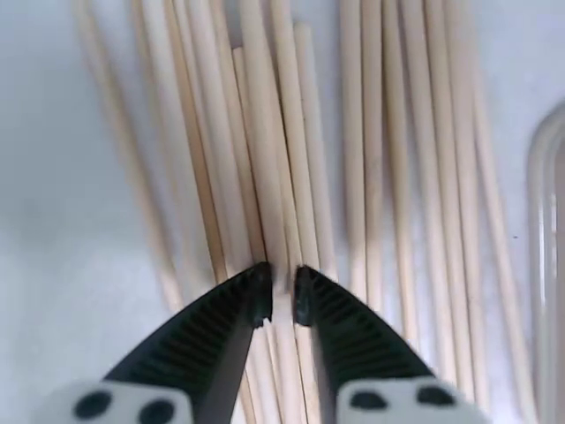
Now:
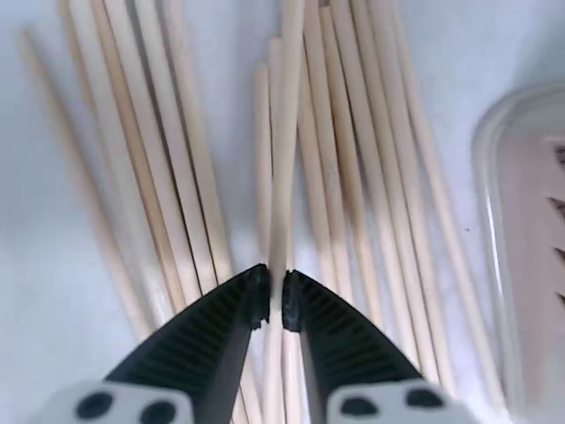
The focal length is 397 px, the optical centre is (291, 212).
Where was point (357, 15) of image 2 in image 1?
[425, 8]
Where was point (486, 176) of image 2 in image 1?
[540, 183]
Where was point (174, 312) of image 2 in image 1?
hidden
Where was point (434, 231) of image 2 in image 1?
[483, 237]
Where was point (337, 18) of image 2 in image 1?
[405, 11]
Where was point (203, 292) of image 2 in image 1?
hidden
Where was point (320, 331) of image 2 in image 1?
on the gripper
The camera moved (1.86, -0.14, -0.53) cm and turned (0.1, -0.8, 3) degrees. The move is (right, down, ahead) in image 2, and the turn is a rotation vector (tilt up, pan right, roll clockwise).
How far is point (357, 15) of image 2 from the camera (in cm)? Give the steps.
Match in image 1: (425, 8)
Lens distortion: small
With the camera's turn undone = (425, 8) rotated by (-0.1, 0.8, -3) degrees = (420, 1)
Shift in x = 420 - 357 = 63 px
Pixels from centre = 420 - 291 = 129 px
Depth = (focal length × move right - pixels from centre × move ahead) / shift = (397 × 1.86 - 129 × (-0.53)) / 63 = (738.42 - (-68.37)) / 63 = 806.79 / 63 = 12.8 cm
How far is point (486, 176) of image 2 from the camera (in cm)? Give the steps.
Match in image 1: (540, 183)
Lens distortion: small
With the camera's turn undone = (540, 183) rotated by (-0.1, 0.8, -3) degrees = (546, 170)
Shift in x = 546 - 486 = 60 px
Pixels from centre = 546 - 291 = 255 px
Depth = (focal length × move right - pixels from centre × move ahead) / shift = (397 × 1.86 - 255 × (-0.53)) / 60 = (738.42 - (-135.15)) / 60 = 873.57 / 60 = 14.6 cm
